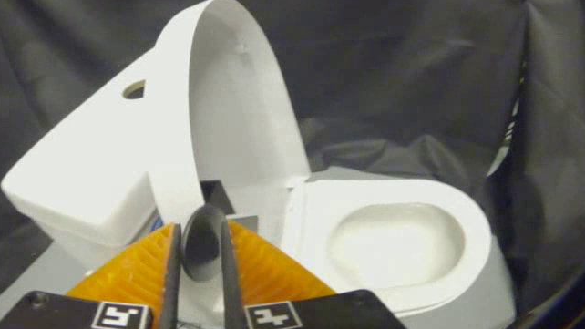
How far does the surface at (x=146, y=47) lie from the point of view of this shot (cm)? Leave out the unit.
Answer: 74.7
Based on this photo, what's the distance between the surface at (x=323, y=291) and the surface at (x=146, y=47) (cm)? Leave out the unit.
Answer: 91.2
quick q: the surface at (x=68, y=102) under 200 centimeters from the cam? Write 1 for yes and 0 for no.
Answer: 1
